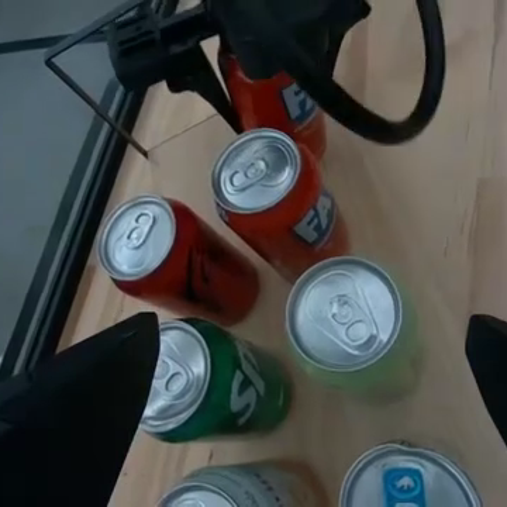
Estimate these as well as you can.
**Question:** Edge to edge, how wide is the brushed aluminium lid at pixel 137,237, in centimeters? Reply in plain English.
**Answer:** Side to side, the width of the brushed aluminium lid at pixel 137,237 is about 5.3 cm.

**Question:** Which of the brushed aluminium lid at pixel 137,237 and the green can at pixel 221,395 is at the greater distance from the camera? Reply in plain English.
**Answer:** Of the brushed aluminium lid at pixel 137,237 and the green can at pixel 221,395, the one farther from the camera is the brushed aluminium lid.

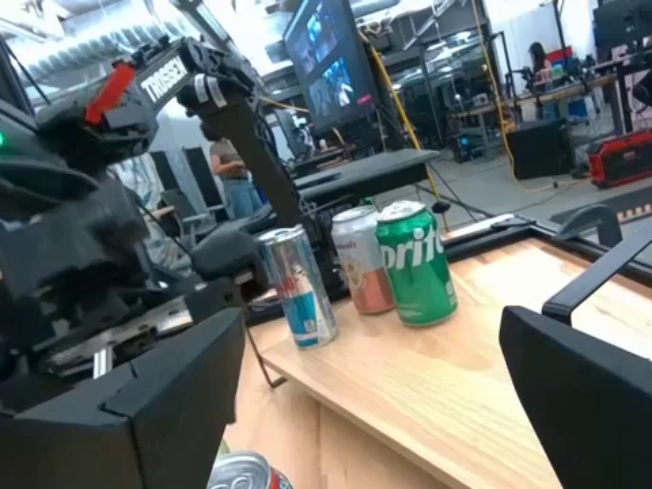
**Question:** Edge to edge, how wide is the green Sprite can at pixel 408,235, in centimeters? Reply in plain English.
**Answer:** Side to side, the width of the green Sprite can at pixel 408,235 is about 6.0 cm.

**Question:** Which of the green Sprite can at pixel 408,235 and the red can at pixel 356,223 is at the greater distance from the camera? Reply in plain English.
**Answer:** Of the green Sprite can at pixel 408,235 and the red can at pixel 356,223, the one farther from the camera is the red can.

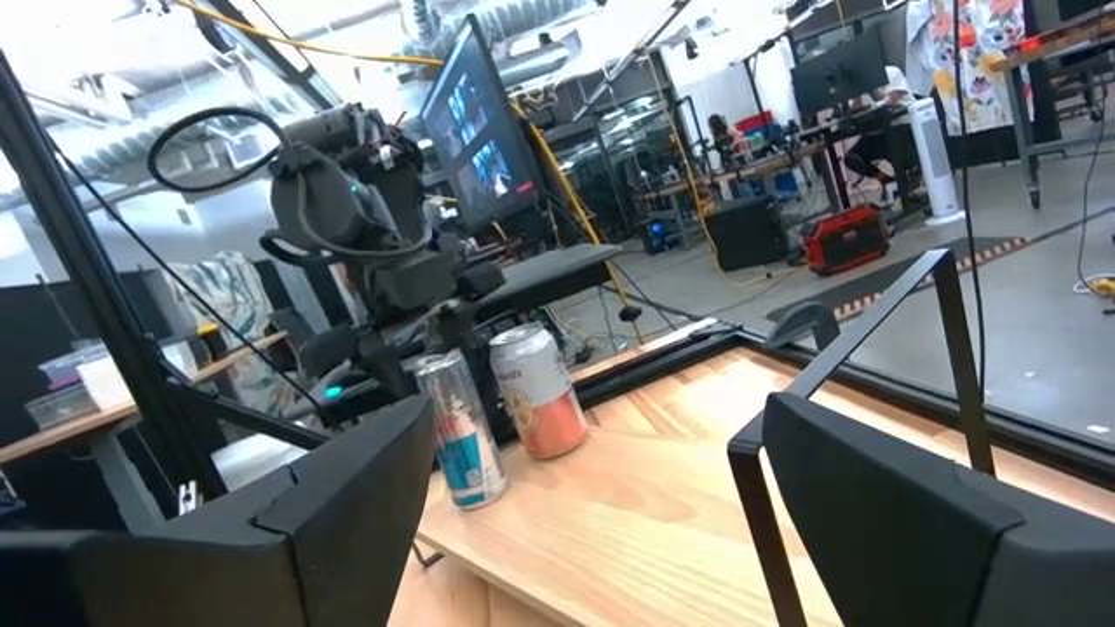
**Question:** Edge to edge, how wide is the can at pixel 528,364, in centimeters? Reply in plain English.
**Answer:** Side to side, the width of the can at pixel 528,364 is about 6.5 cm.

